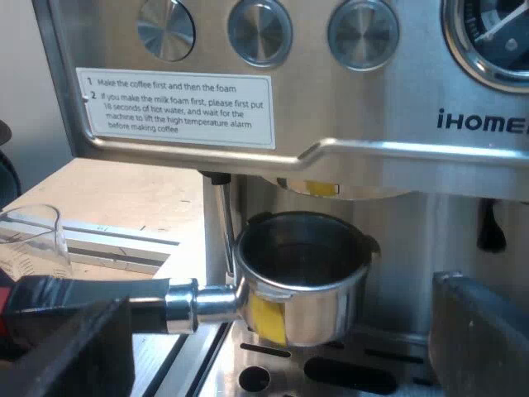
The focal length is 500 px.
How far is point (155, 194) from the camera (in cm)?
63.6
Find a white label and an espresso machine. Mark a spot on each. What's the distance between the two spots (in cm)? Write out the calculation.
White label: at (178, 107), depth ≈ 17.1 cm
Espresso machine: at (397, 170), depth ≈ 16.1 cm
Gap in the image plane ≈ 7.5 cm
Depth gap = 17.1 - 16.1 = 1.0 cm
Straight-line distance = √(gap in the image plane² + depth gap²) = √(7.5² + 1.0²) = 7.6 cm
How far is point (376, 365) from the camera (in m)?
0.318
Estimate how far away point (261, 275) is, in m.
0.207
